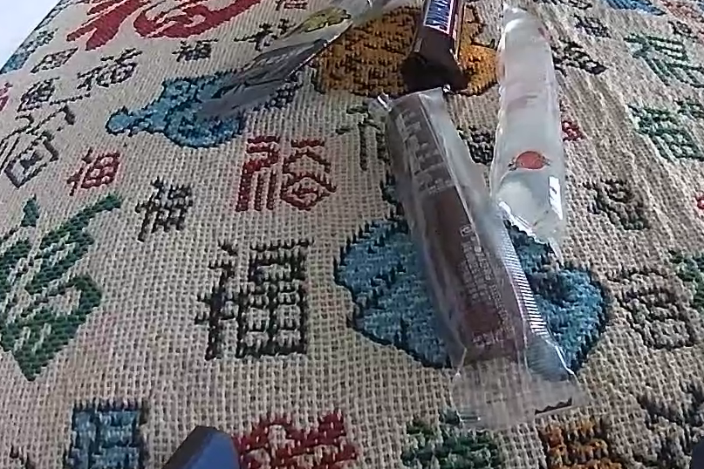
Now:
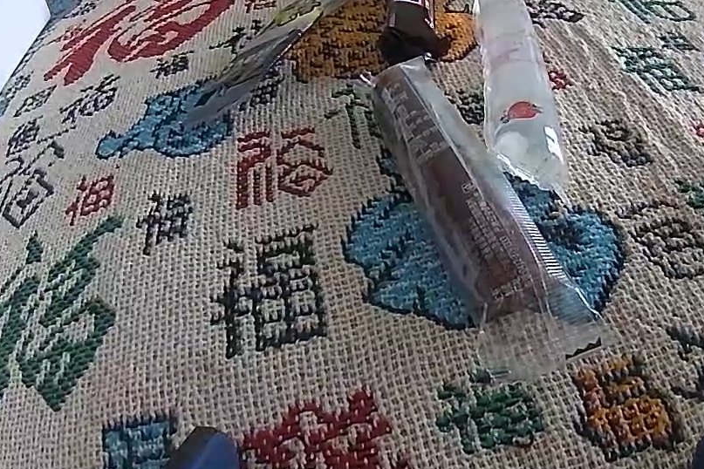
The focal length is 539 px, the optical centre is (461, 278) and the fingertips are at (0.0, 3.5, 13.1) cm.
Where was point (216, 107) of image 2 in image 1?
[232, 104]
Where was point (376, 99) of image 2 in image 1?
[389, 123]
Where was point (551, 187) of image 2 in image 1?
[547, 241]
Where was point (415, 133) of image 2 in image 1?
[423, 167]
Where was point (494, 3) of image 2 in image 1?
[520, 45]
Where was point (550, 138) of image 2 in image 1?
[554, 190]
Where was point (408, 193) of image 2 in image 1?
[406, 223]
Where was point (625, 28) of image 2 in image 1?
[645, 87]
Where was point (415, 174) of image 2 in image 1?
[415, 206]
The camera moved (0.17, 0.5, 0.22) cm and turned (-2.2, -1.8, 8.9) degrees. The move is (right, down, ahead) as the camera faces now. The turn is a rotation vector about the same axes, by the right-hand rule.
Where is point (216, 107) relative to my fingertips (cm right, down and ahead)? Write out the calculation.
In image 1: (232, 104)
Lens distortion: too large to triangulate
Estimated depth ~ 16.8 cm
Right of the camera ~ -8.6 cm
Down from the camera ~ -6.0 cm
From the fingertips = (right, down, depth) - fingertips = (-8.6, -6.0, 16.8) - (0.0, 3.5, 13.1) = (-8.6, -9.5, 3.7) cm
Between the fingers? no
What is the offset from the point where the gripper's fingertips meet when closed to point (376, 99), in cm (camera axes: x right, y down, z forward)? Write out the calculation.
In image 1: (389, 123)
Lens distortion: too large to triangulate
Estimated depth ~ 16.6 cm
Right of the camera ~ -2.7 cm
Down from the camera ~ -5.8 cm
From the fingertips = (right, down, depth) - fingertips = (-2.7, -5.8, 16.6) - (0.0, 3.5, 13.1) = (-2.7, -9.3, 3.5) cm
Between the fingers? no
